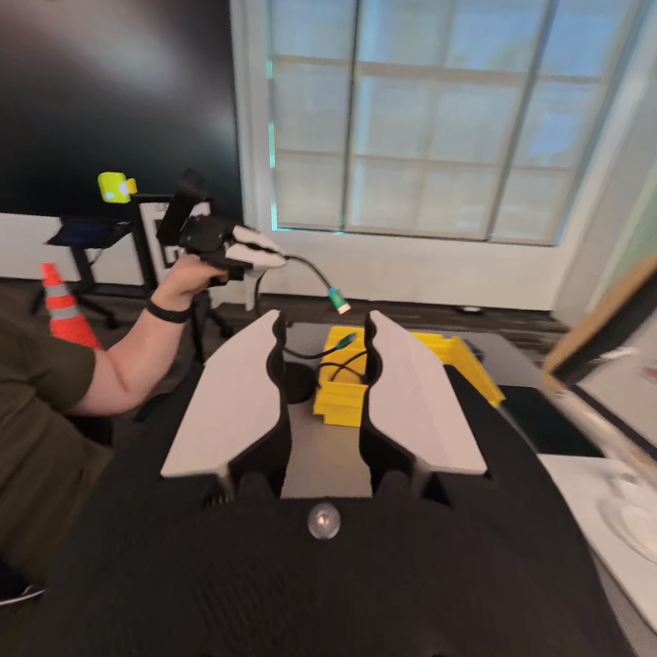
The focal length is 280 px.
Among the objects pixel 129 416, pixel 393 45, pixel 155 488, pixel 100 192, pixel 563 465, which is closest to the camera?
pixel 155 488

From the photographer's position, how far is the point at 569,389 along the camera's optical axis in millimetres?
383

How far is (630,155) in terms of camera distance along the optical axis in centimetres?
241.6

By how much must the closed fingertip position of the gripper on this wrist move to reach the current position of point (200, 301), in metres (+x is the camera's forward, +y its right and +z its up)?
(1.603, -0.811, 0.161)

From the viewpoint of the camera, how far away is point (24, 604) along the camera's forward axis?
0.885 ft

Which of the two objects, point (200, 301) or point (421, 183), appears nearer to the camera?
point (200, 301)

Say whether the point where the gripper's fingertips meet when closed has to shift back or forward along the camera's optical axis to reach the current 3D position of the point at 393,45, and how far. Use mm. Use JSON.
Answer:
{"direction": "forward", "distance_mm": 2156}

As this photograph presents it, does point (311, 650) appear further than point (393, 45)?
No

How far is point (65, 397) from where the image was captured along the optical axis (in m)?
0.382

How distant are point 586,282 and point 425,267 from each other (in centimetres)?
156.1

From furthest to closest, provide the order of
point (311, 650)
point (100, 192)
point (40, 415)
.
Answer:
point (100, 192) > point (40, 415) > point (311, 650)

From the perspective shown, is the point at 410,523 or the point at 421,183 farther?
the point at 421,183

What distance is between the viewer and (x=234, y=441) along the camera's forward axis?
68mm

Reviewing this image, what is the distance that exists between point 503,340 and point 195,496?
0.957 m

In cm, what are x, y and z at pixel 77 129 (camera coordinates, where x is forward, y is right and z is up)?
(128.7, -117.2, 92.9)

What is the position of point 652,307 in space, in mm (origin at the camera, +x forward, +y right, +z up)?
(334, 393, 25)

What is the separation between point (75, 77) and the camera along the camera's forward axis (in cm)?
120.4

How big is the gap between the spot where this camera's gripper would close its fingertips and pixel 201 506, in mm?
102

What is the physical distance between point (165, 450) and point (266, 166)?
306.9 cm

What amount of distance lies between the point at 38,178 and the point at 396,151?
260.7 centimetres

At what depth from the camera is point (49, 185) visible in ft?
4.565

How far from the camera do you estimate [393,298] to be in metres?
3.149

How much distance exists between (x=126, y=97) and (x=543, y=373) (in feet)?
6.026

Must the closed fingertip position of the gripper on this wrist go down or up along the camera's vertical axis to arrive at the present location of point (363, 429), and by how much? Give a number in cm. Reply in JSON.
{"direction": "down", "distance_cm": 3.4}

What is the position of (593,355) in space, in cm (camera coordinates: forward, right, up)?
(37.5, 36.1, -3.6)

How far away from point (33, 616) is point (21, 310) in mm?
494

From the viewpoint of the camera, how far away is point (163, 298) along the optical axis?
1.459ft
